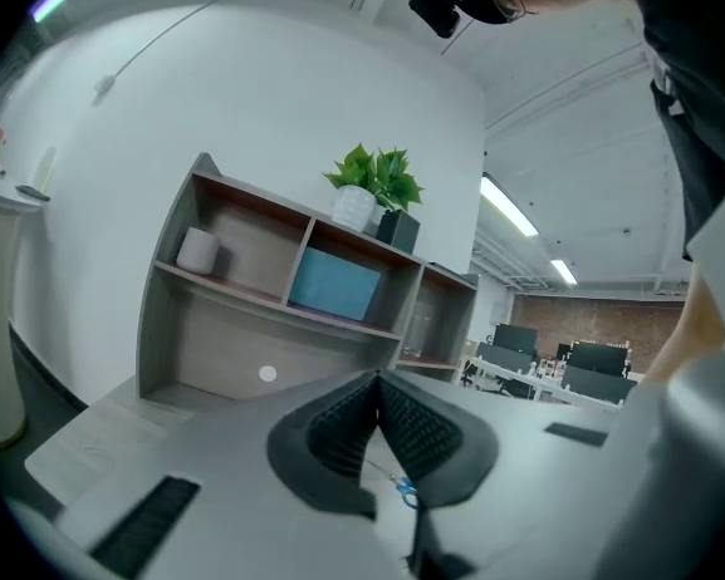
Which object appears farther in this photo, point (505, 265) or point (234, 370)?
point (505, 265)

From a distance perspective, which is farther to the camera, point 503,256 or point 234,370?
point 503,256

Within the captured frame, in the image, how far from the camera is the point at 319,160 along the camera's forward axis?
51.1 cm

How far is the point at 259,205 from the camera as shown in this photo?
40.7 cm

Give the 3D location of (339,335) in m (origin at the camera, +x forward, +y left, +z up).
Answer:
(0.561, 0.068, -0.138)

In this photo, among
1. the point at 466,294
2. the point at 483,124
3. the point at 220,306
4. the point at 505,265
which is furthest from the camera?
the point at 505,265

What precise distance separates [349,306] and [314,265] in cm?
14.7

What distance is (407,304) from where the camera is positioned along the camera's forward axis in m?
0.504

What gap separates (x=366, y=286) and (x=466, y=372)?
3.555 metres

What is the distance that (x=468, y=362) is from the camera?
9.140 ft

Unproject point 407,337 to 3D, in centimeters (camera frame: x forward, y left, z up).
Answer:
(62.9, -15.3, -16.3)

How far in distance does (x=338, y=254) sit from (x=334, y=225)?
143 millimetres

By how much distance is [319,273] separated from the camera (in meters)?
0.468

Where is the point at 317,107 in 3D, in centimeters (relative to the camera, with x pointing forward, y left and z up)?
(48.8, 16.9, 63.1)

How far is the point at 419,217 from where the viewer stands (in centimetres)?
63.6

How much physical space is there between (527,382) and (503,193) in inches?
82.62

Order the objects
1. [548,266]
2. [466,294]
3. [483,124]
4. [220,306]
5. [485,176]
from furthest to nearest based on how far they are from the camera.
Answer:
[548,266] → [485,176] → [483,124] → [466,294] → [220,306]

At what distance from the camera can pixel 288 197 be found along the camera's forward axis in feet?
1.615

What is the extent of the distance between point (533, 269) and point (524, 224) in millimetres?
2652

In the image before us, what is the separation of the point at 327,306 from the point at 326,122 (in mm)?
611

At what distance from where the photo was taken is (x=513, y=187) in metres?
1.691

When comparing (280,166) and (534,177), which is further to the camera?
(534,177)

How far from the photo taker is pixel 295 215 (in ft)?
1.352
